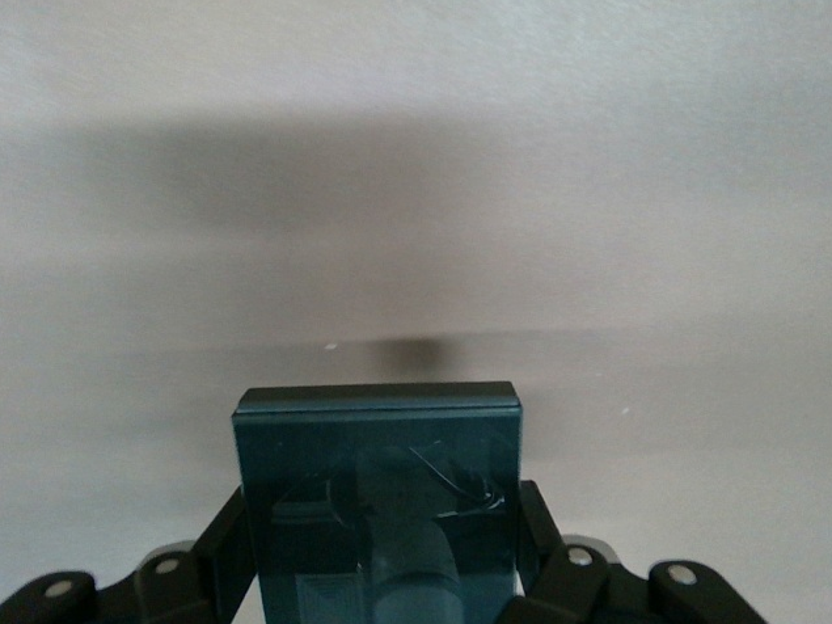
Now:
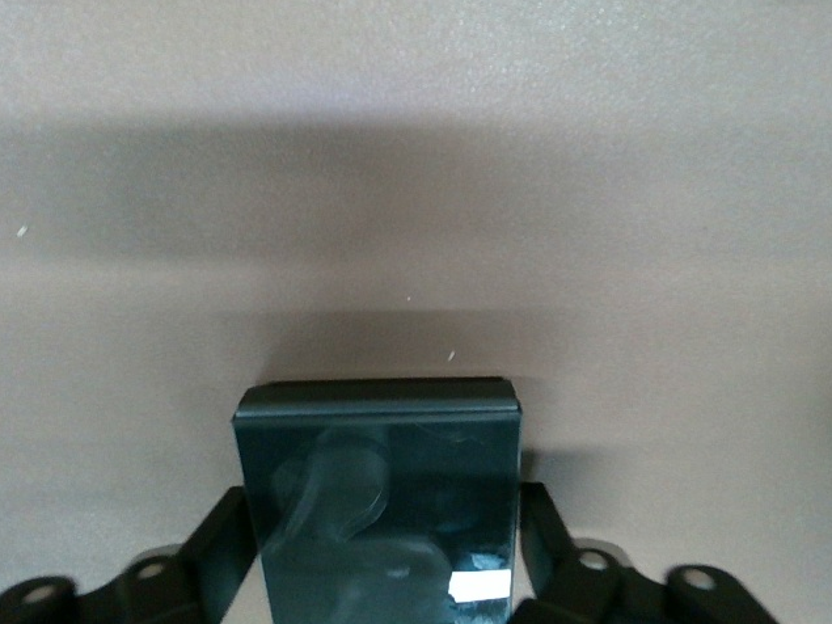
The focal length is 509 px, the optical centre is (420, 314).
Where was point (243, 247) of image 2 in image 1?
[488, 349]
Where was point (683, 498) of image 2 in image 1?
[788, 500]
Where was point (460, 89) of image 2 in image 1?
[647, 242]
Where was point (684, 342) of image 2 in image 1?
[793, 393]
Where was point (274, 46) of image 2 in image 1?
[525, 223]
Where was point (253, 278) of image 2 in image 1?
[493, 369]
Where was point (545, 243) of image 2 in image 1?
[698, 334]
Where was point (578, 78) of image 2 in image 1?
[727, 230]
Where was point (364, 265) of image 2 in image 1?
[572, 356]
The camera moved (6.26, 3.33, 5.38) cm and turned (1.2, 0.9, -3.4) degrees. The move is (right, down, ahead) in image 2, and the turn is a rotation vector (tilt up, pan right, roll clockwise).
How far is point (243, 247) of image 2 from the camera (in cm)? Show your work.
Match in image 1: (488, 349)
Lens distortion: small
Without the rotation = (488, 349) rotated by (-1.2, -0.9, 3.4) degrees = (477, 363)
Disparity in x = 477 − 243 = 234 px
Pixels from centre = 477 − 420 = 57 px
Depth = (focal length × move right − pixels from centre × move ahead) / disparity = (509 × 6.26 − 57 × 5.38) / 234 = (3186.34 − 306.66) / 234 = 2879.68 / 234 = 12.3 cm
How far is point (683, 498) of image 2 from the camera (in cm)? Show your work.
Match in image 1: (788, 500)
Lens distortion: small
Without the rotation = (788, 500) rotated by (-1.2, -0.9, 3.4) degrees = (767, 531)
Disparity in x = 767 − 683 = 84 px
Pixels from centre = 767 − 420 = 347 px
Depth = (focal length × move right − pixels from centre × move ahead) / disparity = (509 × 6.26 − 347 × 5.38) / 84 = (3186.34 − 1866.86) / 84 = 1319.48 / 84 = 15.7 cm
